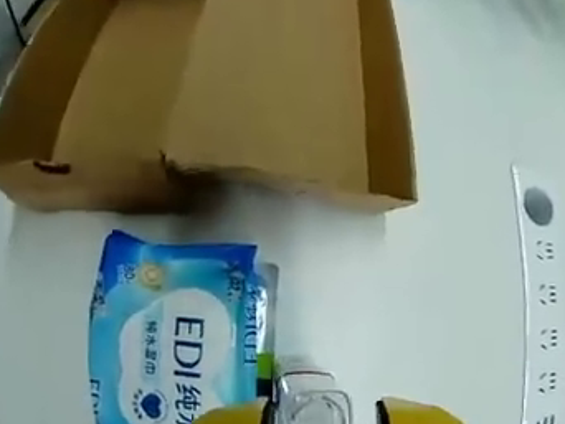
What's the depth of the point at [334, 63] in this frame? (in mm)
277 millimetres
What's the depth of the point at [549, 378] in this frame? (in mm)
220 millimetres
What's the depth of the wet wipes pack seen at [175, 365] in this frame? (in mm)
188 millimetres
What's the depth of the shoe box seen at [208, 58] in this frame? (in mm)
205 millimetres
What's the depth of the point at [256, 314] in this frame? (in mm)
200 millimetres
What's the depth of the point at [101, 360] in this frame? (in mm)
190 millimetres
